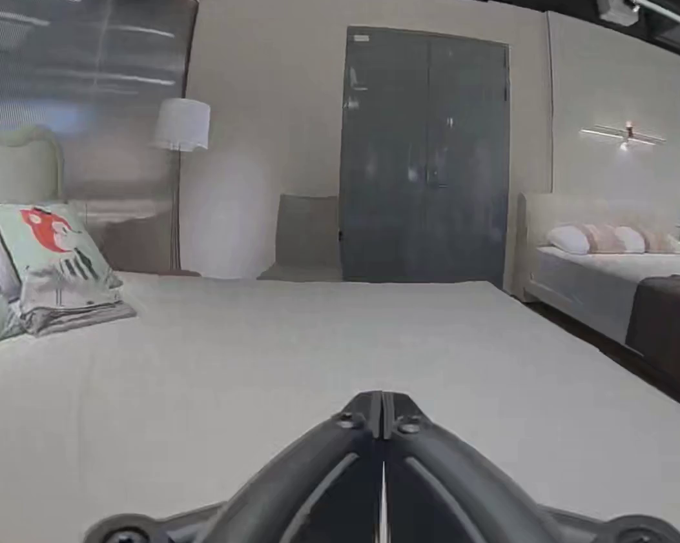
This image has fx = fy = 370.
From where this photo was taken, how far away is point (283, 335)? Tell me briefly. Answer: 0.87 meters.
From the camera's point of view, is point (471, 304) or point (334, 29) farther away? Tell me briefly. Answer: Point (334, 29) is further away.
Q: distance between point (405, 86) and point (471, 304)? Tell me briefly. Answer: It's about 2.28 meters.
Find the depth of point (373, 153). Tell me briefly. Answer: Looks like 2.83 meters.
With point (146, 284) as zero, what's the depth of point (553, 274)? Tell me briefly. Answer: The gap is 1.08 meters.
